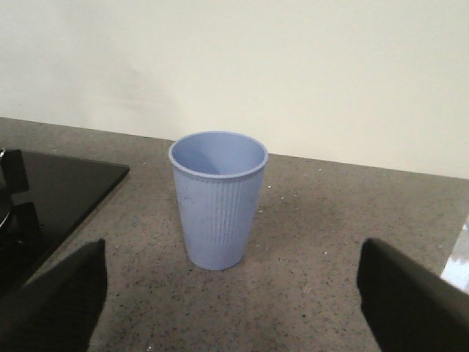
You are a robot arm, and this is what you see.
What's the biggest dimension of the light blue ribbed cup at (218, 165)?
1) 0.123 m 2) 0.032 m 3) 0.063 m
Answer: 1
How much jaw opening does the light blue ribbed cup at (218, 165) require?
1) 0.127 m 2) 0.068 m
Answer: 2
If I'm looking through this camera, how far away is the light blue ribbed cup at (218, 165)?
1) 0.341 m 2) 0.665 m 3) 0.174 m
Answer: 1
